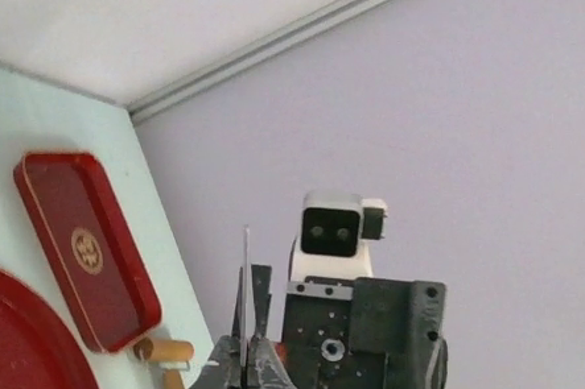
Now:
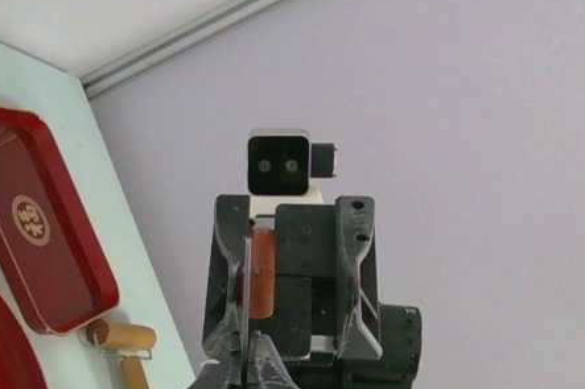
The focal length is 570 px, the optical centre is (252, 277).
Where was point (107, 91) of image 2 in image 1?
[152, 117]
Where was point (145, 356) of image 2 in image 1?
[184, 368]
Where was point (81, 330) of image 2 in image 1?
[129, 348]
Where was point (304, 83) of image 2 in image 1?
[333, 114]
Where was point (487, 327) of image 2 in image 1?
[499, 345]
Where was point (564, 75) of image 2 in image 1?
[580, 112]
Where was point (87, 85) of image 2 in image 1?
[133, 112]
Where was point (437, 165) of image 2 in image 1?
[456, 193]
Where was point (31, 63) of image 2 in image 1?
[85, 102]
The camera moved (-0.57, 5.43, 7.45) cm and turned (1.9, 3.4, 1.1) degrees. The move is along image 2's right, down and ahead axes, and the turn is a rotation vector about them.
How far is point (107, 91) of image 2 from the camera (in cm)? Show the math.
Same point in image 1: (152, 117)
Lens distortion: small
Corrected for the turn = (152, 117) rotated by (-1.9, -3.4, -1.1) degrees = (115, 138)
Disparity in y = 138 - 91 = 47 px
Pixels from centre = 138 - 277 = -139 px
Depth = (focal length * move down - pixels from centre * move ahead) / disparity = (570 * 5.43 - (-139) * 7.45) / 47 = (3095.1 - (-1035.55)) / 47 = 4130.65 / 47 = 87.9 cm
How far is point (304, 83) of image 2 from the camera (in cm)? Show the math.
Same point in image 1: (333, 114)
Lens distortion: small
Corrected for the turn = (333, 114) rotated by (-1.9, -3.4, -1.1) degrees = (295, 134)
Disparity in y = 134 - 83 = 51 px
Pixels from centre = 134 - 277 = -143 px
Depth = (focal length * move down - pixels from centre * move ahead) / disparity = (570 * 5.43 - (-143) * 7.45) / 51 = (3095.1 - (-1065.35)) / 51 = 4160.45 / 51 = 81.6 cm
